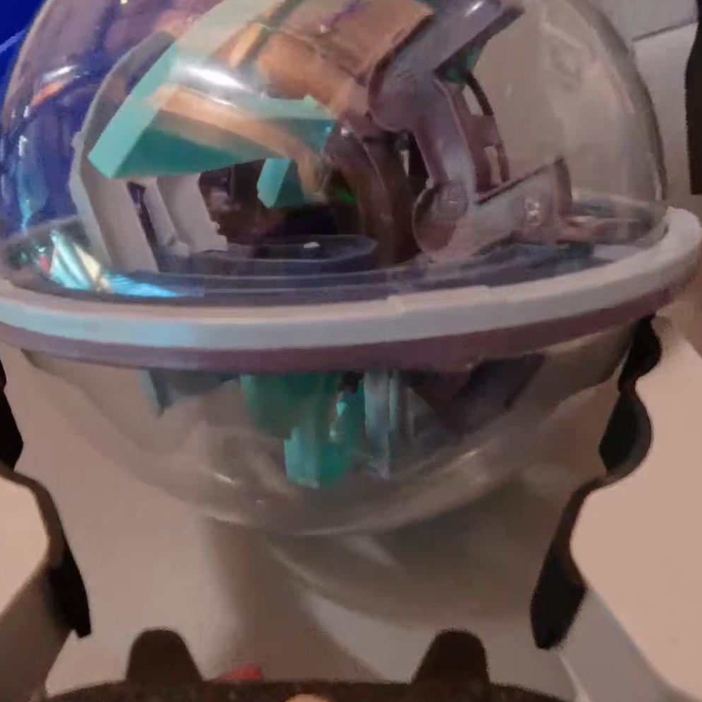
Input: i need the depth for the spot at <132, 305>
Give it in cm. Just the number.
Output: 8.0
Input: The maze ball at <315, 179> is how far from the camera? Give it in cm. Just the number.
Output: 8.8
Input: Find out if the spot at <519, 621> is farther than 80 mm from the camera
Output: Yes
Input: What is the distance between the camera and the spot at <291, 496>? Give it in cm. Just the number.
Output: 10.5
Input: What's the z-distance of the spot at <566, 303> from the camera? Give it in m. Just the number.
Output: 0.082
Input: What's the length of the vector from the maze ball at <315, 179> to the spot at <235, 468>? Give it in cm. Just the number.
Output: 5.2
